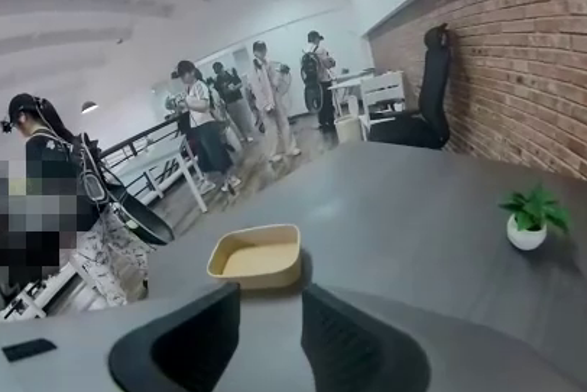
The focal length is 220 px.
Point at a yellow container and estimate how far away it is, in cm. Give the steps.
Pixel: (256, 258)
Edges: (211, 256), (300, 256)
Span in the image = 300 - 211 = 89 px
Real span: about 16.9 cm
Distance = focal length * real span / span in the image = 220 * 16.9 / 89 = 41.8 cm
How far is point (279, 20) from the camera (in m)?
3.84
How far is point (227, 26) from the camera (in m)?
3.90
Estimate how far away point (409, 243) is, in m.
0.32
